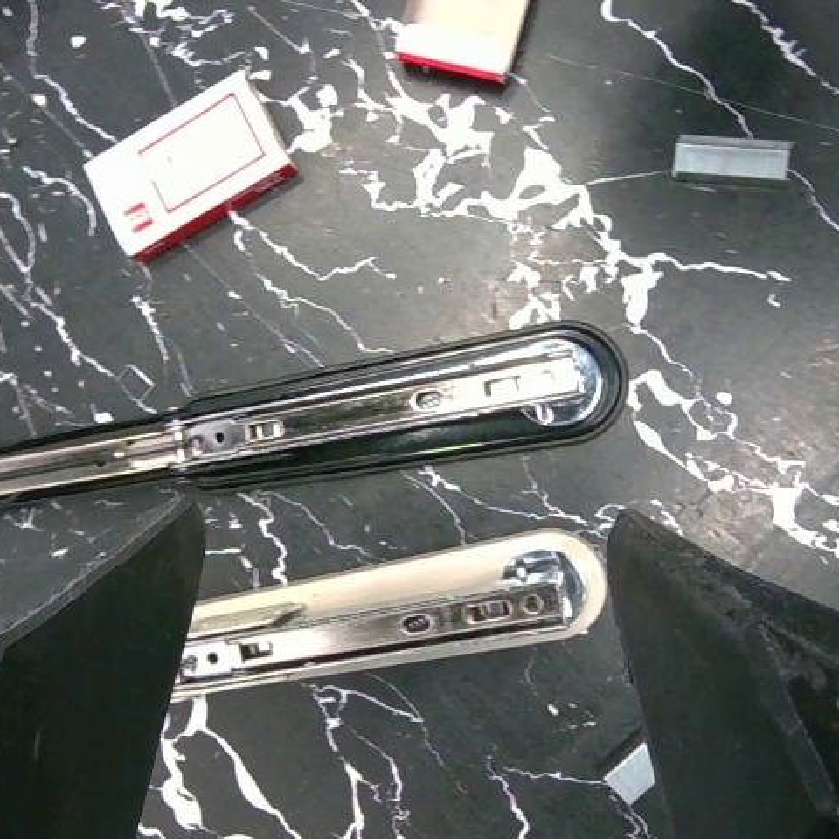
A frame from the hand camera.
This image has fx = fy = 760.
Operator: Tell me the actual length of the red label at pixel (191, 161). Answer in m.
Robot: 0.070 meters
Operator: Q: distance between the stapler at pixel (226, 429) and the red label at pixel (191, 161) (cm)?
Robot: 9.9 centimeters
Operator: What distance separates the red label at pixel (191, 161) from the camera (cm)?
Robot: 26.9 centimeters
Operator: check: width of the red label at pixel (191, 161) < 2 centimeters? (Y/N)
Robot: N
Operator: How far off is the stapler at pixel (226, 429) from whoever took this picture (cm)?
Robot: 25.0 centimeters
